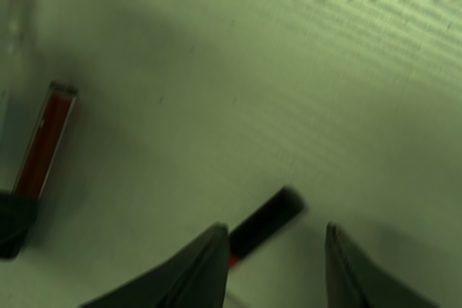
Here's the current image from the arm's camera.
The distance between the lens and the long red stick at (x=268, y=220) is 20.2 cm.
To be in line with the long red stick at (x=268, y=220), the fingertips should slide 0.6 cm left.
